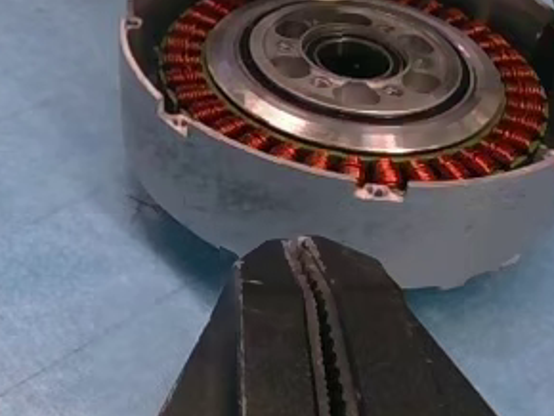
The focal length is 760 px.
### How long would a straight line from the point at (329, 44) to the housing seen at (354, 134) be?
2.9 cm.

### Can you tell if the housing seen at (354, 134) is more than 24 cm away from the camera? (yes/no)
No.

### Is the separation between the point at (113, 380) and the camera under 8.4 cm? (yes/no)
No.

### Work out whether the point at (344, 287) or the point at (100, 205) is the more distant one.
The point at (100, 205).

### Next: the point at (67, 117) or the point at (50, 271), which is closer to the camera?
The point at (50, 271).

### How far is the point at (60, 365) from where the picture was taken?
12.6 cm.

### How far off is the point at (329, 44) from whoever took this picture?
15.4 cm.

